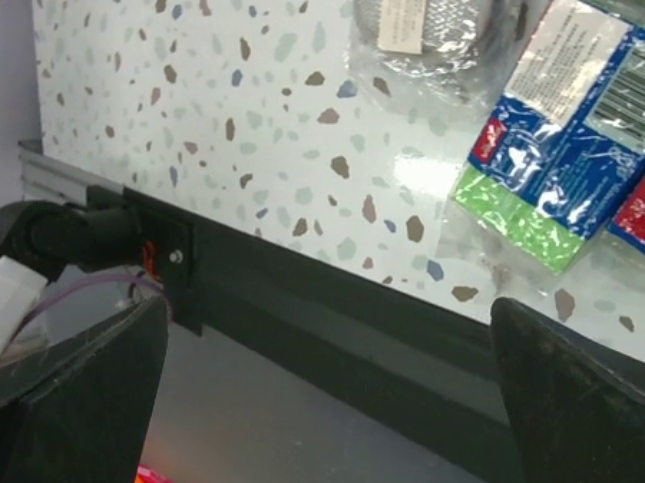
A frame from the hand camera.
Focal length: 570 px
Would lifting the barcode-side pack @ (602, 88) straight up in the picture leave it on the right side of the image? yes
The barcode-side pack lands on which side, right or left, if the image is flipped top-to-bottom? right
